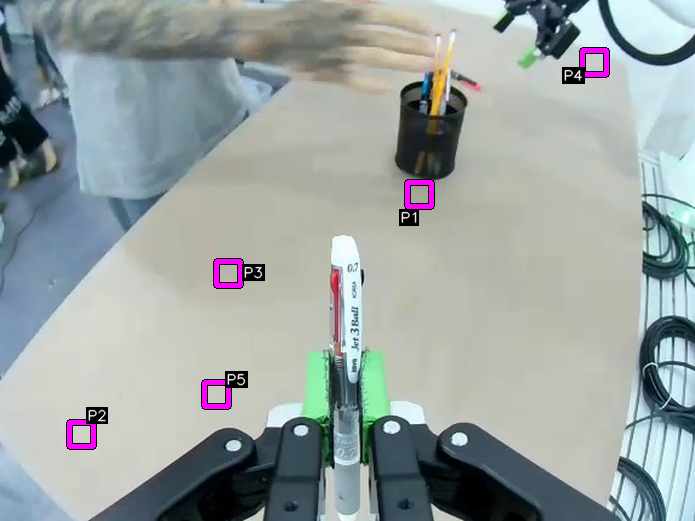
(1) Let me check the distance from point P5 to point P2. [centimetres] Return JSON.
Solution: {"answer_cm": 14.4}
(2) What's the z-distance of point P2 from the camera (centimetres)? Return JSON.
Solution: {"answer_cm": 34.2}
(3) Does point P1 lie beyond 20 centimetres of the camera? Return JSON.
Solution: {"answer": true}
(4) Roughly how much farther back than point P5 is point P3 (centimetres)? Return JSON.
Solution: {"answer_cm": 8.2}
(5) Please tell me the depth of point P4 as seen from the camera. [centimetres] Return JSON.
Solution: {"answer_cm": 78.7}
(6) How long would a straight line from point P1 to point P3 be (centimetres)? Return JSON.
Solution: {"answer_cm": 24.3}
